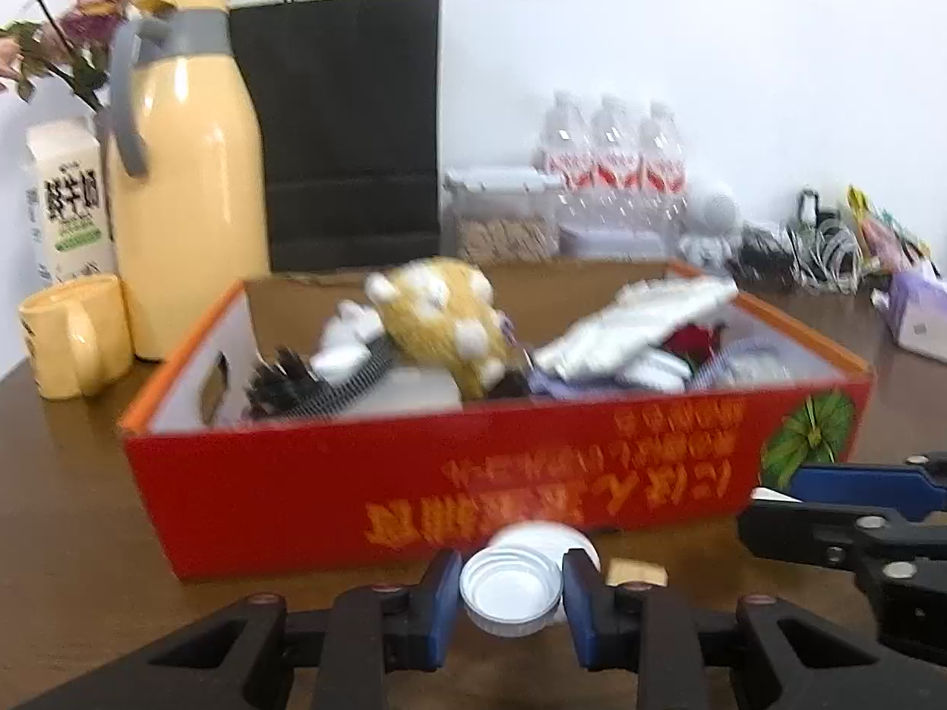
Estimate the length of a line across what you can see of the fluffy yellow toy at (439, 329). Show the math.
Real size ≈ 5.2 cm
Edge pixels: (400, 349), (492, 302)
Size in the image = √((492 - 400)² + (349 - 302)²) = 103 px
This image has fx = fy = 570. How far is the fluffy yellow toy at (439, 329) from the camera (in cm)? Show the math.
Distance from the camera = focal length × real size / size in the image = 570 × 5.2 / 103 = 28.8 cm
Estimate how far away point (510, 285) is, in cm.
40.6
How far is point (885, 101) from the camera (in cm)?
68.4
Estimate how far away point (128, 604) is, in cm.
18.6
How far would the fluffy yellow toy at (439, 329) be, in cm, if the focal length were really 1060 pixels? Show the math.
Distance from the camera = focal length × real size / size in the image = 1060 × 5.2 / 103 = 53.5 cm
